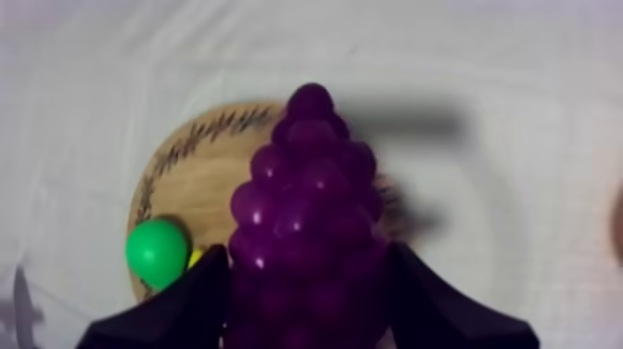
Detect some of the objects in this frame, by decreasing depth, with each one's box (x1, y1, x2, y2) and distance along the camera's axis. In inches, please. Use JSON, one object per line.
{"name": "round wooden board", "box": [127, 101, 403, 302], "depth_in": 14.2}
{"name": "green ball", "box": [126, 219, 189, 291], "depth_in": 12.4}

